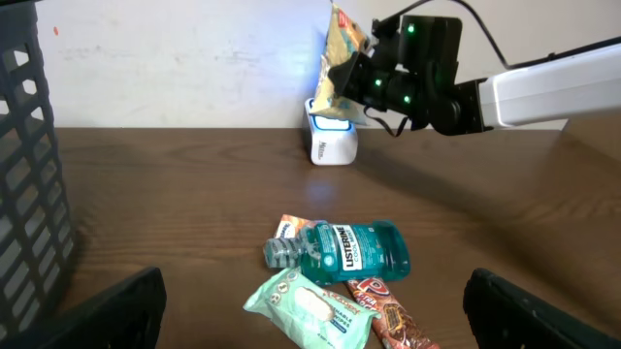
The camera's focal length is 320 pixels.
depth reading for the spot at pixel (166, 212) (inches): 17
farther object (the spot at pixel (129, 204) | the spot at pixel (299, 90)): spot at pixel (299, 90)
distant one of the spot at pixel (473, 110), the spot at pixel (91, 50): spot at pixel (91, 50)
